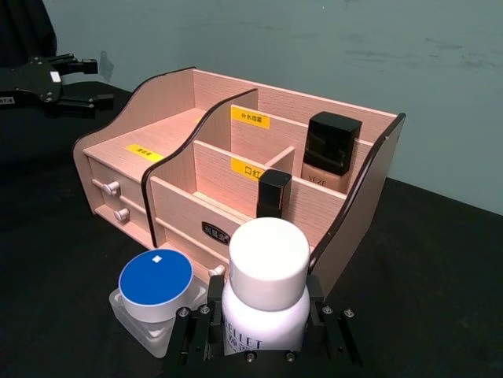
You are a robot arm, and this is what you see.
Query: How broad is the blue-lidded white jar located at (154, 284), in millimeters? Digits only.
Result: 51
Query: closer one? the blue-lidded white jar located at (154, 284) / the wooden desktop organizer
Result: blue-lidded white jar
